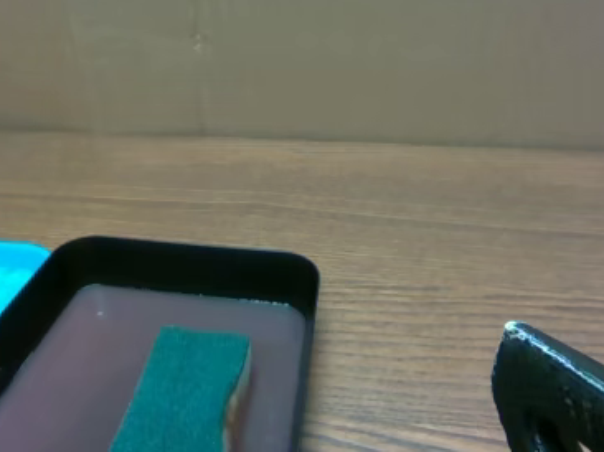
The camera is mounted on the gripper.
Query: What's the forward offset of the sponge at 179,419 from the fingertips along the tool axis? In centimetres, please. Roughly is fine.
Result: approximately 11 cm
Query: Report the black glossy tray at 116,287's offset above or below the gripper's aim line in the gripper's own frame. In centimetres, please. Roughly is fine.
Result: down: 18 cm
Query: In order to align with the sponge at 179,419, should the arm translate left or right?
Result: left
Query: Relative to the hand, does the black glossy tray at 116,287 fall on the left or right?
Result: left
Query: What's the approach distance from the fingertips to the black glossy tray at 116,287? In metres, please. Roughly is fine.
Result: approximately 0.24 m
